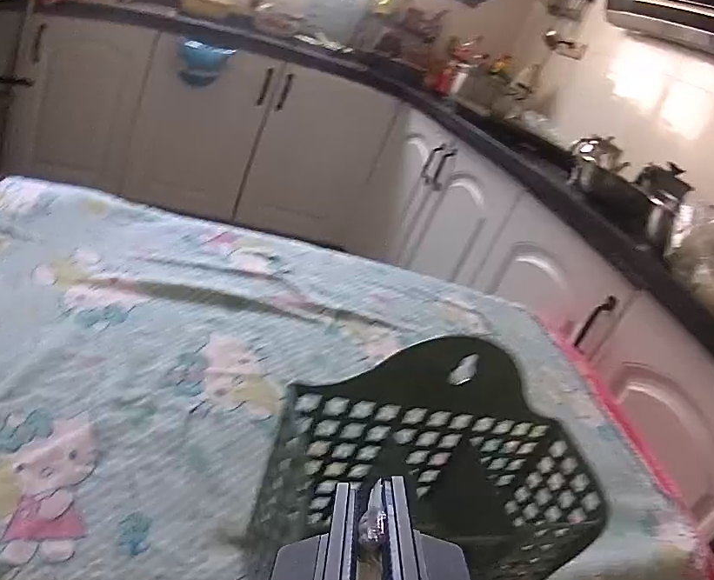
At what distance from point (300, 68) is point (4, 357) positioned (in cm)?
148.2

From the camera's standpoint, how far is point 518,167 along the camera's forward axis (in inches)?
41.74

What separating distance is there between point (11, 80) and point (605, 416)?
153.9 cm

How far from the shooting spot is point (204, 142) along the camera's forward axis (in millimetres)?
1659

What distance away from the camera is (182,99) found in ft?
5.13

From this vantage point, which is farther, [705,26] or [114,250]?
[705,26]

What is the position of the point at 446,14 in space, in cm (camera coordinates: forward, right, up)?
(207.3, 37.3, 119.8)

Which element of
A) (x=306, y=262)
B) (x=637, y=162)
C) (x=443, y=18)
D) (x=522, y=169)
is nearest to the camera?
(x=306, y=262)

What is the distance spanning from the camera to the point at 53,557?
22.7 cm

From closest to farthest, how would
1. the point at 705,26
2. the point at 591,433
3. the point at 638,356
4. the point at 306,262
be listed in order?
the point at 591,433
the point at 306,262
the point at 638,356
the point at 705,26

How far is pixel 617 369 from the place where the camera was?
737 mm

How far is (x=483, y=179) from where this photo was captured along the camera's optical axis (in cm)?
121.4

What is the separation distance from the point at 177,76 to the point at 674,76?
150.7cm

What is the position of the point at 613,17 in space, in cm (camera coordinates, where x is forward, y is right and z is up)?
(153.6, 86.4, 97.7)

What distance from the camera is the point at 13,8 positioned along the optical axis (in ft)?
4.04

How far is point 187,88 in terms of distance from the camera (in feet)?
5.08

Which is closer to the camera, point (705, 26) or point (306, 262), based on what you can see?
point (306, 262)

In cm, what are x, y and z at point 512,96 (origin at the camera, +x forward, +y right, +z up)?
(165.2, 50.5, 65.3)

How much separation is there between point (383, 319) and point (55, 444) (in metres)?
0.38

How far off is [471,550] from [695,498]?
51.0cm

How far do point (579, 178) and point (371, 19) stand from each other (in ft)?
4.41

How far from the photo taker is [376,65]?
1.96 meters
